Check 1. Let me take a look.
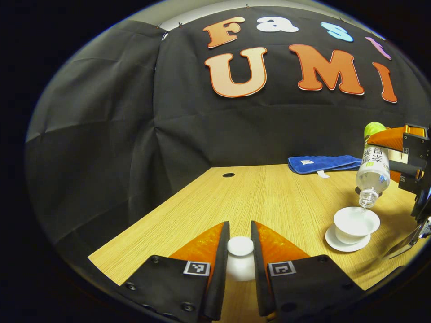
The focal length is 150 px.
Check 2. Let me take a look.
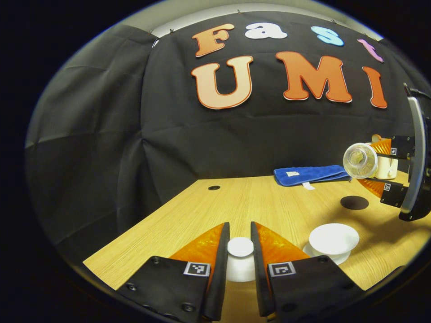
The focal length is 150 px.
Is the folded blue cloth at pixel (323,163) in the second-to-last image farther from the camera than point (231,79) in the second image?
No

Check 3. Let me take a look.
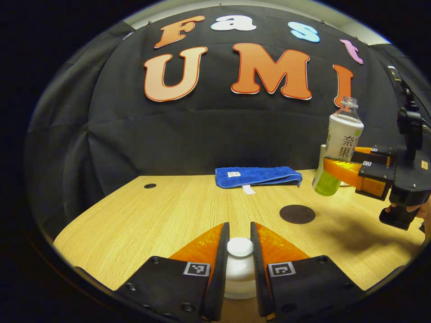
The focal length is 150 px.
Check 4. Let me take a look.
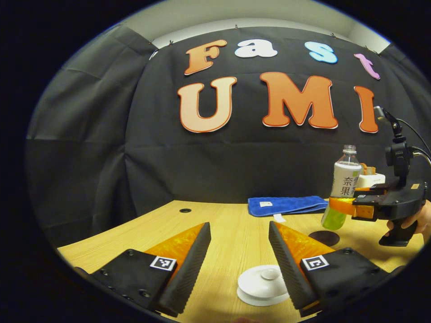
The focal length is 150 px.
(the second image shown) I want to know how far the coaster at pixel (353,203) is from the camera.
About 25.2 centimeters

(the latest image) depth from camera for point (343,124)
About 45.7 centimeters

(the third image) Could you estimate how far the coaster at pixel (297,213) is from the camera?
About 29.6 centimeters

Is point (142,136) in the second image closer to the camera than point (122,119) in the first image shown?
No

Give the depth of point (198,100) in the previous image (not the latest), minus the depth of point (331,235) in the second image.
42.7 centimeters

